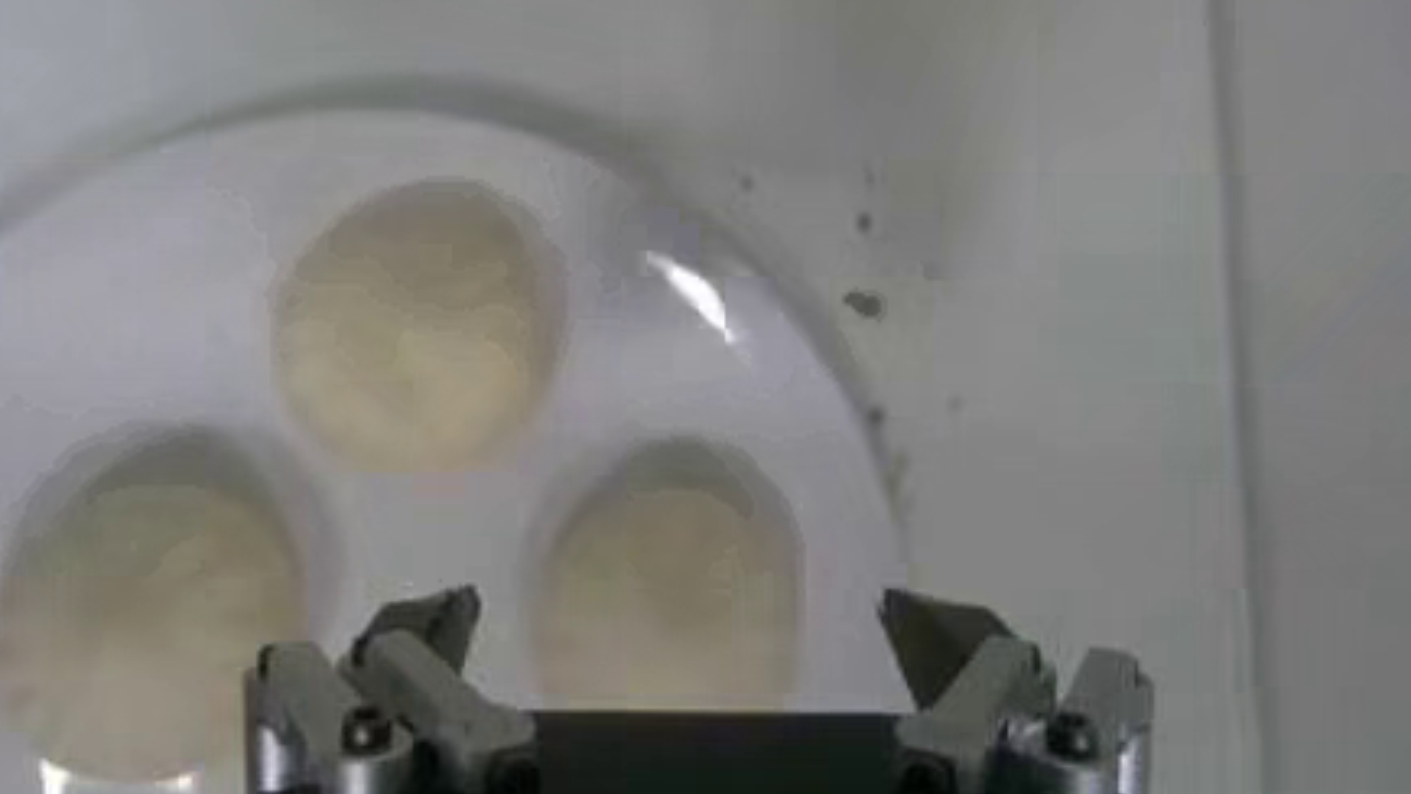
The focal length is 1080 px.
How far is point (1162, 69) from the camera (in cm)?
40.8
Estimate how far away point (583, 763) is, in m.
0.155
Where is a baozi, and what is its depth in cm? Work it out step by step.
Pixel: (421, 330)
Opposite edges: (285, 399), (541, 271)
Apparent span = sqrt((541 - 285)^2 + (399 - 271)^2) = 286 px
True span: about 8.5 cm
Depth = focal length * true span / apparent span = 1080 * 8.5 / 286 = 32.1 cm
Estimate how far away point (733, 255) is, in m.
0.359
